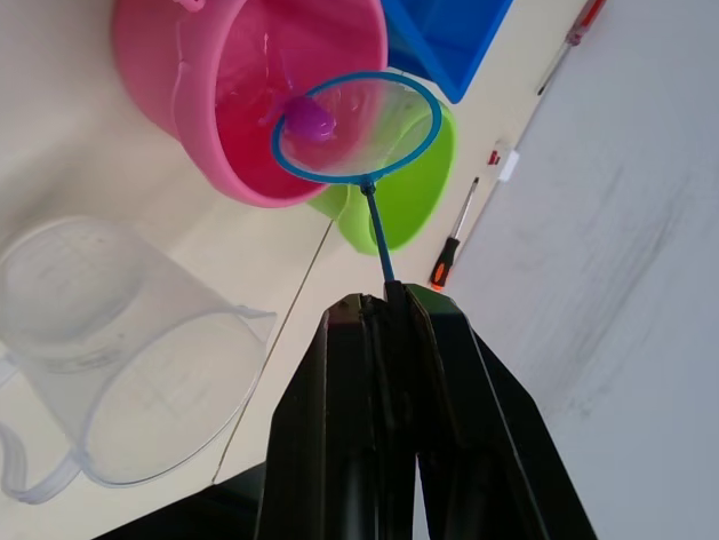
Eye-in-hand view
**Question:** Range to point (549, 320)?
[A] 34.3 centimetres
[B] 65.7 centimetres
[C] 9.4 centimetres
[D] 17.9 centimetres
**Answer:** B

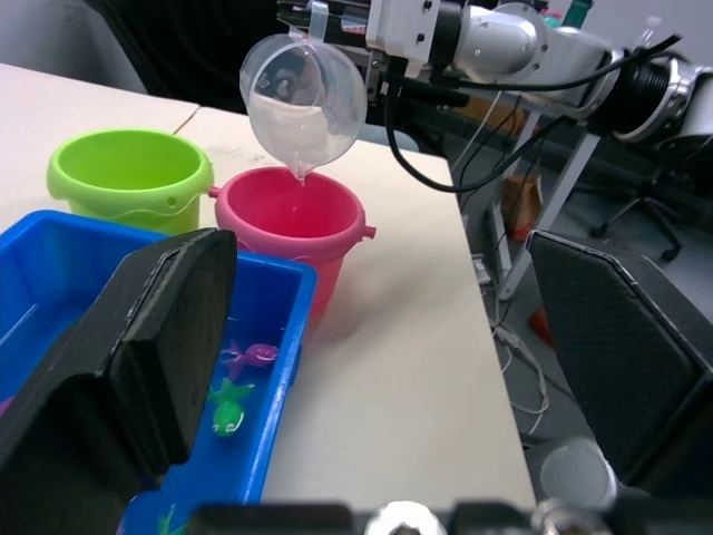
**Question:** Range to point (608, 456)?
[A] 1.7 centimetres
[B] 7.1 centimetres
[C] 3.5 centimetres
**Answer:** B

